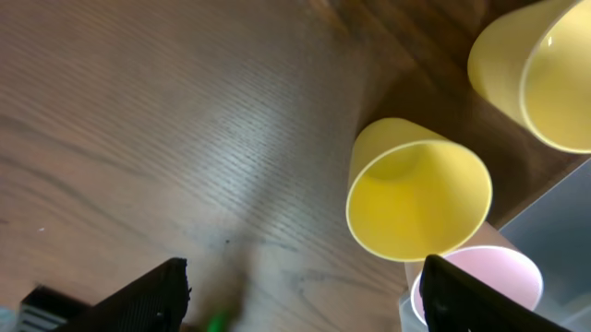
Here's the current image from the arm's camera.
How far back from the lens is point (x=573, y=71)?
18.1 cm
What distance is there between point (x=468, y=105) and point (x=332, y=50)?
10.8 cm
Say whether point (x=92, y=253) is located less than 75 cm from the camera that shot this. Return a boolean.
true
